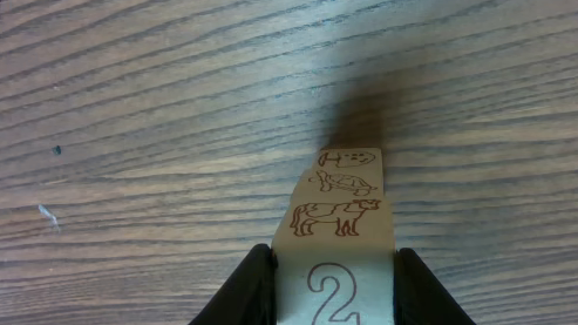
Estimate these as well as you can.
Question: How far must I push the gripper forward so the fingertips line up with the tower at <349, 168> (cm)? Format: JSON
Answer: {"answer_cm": 5.7}

